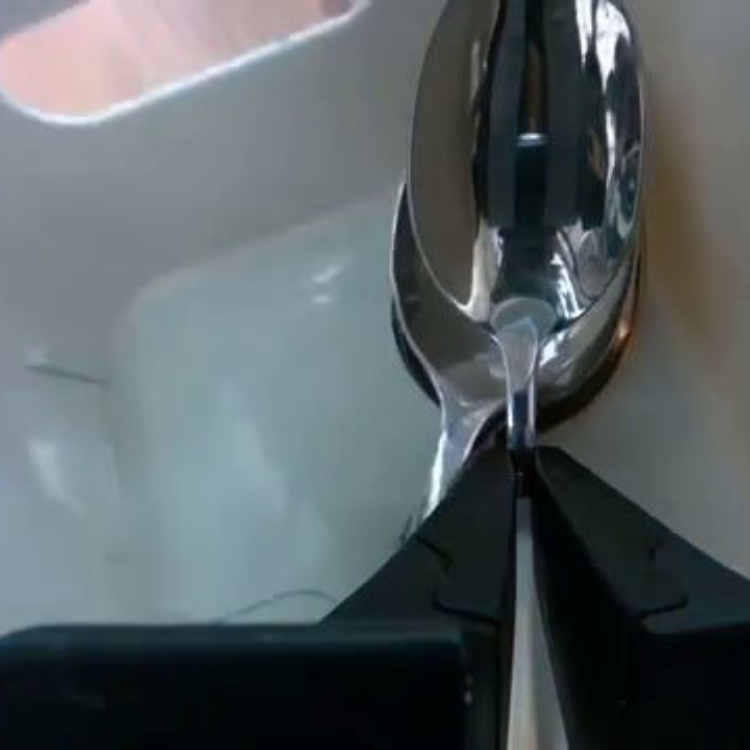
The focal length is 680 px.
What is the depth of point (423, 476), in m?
0.14
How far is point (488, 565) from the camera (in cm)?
6.8
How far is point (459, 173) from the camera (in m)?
0.11
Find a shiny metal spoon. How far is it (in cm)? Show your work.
Location: (530, 96)
Opposite edges: (415, 226), (636, 226)
Size in the image = 636 − 415 = 221 px
True size ≈ 3.6 cm
Distance = focal length × true size / size in the image = 680 × 3.6 / 221 = 11.1 cm
